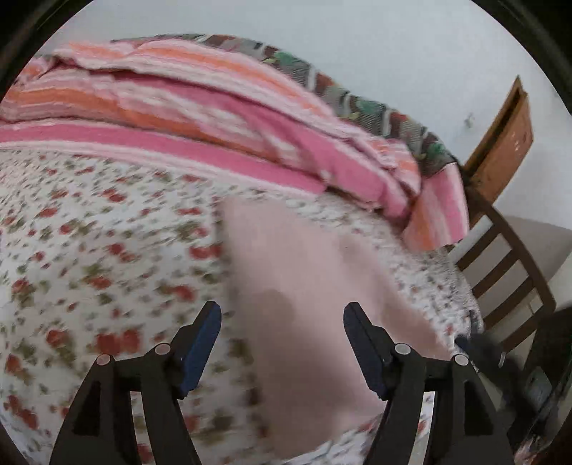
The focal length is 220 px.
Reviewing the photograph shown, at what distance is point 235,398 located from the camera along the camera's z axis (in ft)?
0.453

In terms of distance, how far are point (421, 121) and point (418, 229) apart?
0.449 m

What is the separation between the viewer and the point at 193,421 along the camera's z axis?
11.0 centimetres

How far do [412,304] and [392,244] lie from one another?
0.207 meters

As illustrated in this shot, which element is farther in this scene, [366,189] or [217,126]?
[366,189]

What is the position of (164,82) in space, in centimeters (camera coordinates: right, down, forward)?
(-21.7, -29.6, 27.2)

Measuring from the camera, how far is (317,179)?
0.478 meters

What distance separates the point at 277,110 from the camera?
36.7cm

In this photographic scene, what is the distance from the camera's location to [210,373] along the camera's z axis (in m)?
0.145

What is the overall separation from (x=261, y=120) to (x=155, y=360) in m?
0.413

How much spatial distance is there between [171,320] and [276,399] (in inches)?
4.30

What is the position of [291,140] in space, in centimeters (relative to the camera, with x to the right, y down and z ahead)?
(1.7, -20.9, 40.2)

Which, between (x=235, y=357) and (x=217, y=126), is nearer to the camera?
(x=235, y=357)

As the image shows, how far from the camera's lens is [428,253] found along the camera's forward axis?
58.5cm

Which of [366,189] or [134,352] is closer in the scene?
[134,352]

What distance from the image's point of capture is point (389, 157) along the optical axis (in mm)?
502

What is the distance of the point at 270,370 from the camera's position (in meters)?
0.160
